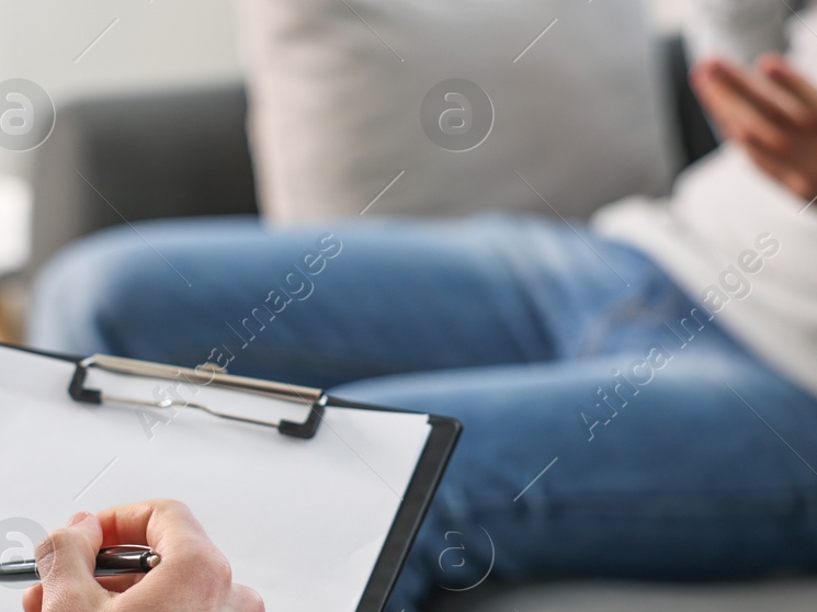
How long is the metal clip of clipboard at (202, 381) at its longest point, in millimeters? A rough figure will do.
123 mm.
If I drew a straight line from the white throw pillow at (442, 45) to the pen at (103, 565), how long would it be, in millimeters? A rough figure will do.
1090 mm.
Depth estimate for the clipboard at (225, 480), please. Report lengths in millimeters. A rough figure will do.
1119 mm.
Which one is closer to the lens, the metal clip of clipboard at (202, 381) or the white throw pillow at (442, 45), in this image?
The metal clip of clipboard.
